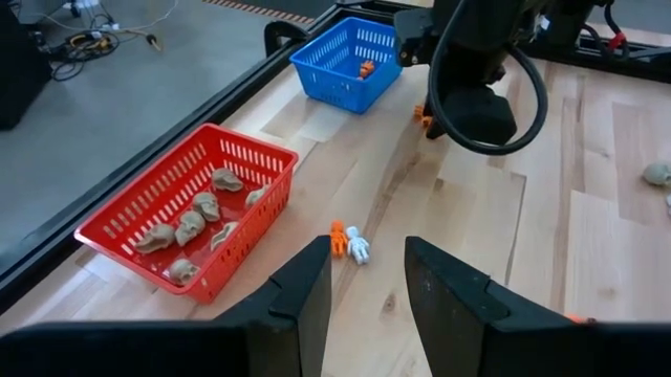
How much lateral travel brings the tool tip in line with the red basket at pixel [152, 202]?
Answer: left: 17.9 cm
After a 27 cm push forward along its pointing axis, is the end effector still shy of the red basket at pixel [152, 202]? True or false?
Answer: false
